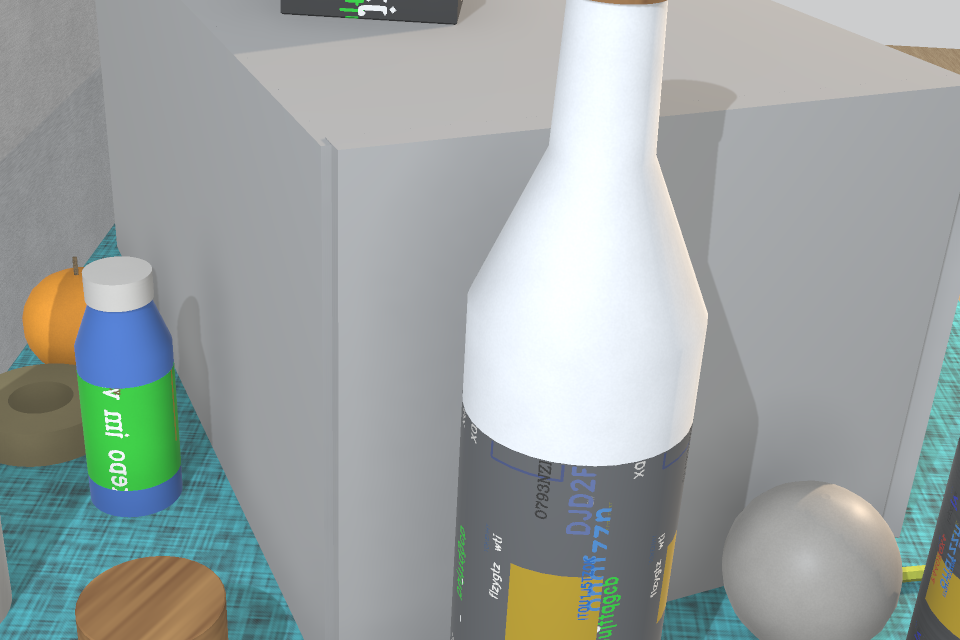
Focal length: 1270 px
distance from camera to the ball seen at (812, 565) - 19.5 inches.
the bottle seen at (127, 391) distance from viewpoint - 22.3 inches.
d(the spot at (837, 603), the ball seen at (812, 565)) - 0.7 inches.
the spot at (60, 265) distance from lens - 58.4 inches.
